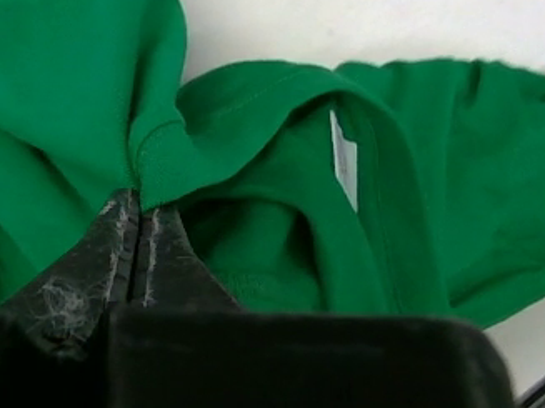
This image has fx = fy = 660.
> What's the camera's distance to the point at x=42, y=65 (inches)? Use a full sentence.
The range from the camera to the point at x=42, y=65 is 9.2 in.
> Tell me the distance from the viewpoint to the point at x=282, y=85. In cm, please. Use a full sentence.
The range from the camera to the point at x=282, y=85 is 27.0 cm.
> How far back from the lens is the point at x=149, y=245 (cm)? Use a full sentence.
The distance from the camera to the point at x=149, y=245 is 10.9 cm.
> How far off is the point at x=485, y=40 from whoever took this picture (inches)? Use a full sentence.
The distance from the camera to the point at x=485, y=40 is 14.2 in.
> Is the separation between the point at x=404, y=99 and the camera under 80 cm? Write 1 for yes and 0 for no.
1
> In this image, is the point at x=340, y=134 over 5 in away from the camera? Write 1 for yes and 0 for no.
1
